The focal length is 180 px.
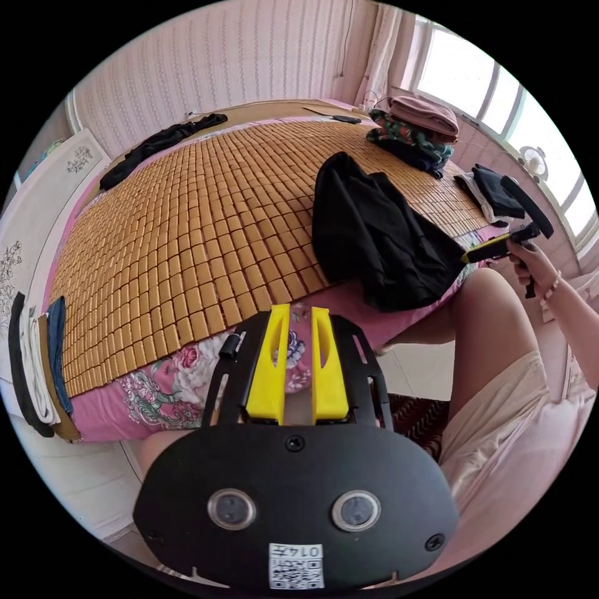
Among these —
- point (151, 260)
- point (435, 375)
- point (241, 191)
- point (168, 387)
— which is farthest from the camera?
point (435, 375)

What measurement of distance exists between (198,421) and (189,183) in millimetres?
749

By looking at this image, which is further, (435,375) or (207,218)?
(435,375)

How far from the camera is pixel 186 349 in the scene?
29.6 centimetres

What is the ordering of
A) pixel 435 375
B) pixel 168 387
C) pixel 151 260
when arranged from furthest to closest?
pixel 435 375
pixel 151 260
pixel 168 387

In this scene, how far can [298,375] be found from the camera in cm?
32.4

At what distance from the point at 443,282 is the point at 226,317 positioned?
534mm

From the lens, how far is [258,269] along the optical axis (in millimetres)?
365

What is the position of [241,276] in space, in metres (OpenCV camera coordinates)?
(-0.129, -0.063, 0.359)

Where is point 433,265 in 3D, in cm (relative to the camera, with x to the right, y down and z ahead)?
(34.1, -10.3, 37.0)

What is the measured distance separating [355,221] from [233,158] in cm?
64.0

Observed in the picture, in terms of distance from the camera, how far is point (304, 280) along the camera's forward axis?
1.182ft

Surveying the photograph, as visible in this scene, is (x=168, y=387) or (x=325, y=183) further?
(x=325, y=183)

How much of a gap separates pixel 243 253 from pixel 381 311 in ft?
1.081

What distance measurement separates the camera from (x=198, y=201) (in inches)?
17.58

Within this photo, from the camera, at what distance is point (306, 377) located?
326mm

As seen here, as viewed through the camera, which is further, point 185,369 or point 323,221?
point 323,221

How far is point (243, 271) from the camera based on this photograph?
1.202 ft

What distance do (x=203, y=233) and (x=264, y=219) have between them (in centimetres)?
16.5

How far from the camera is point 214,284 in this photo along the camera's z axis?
35.1 cm

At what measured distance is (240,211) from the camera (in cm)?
42.1

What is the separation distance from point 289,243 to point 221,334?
0.246m

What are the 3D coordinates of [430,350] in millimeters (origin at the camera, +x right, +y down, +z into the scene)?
(962, 333, 1075)
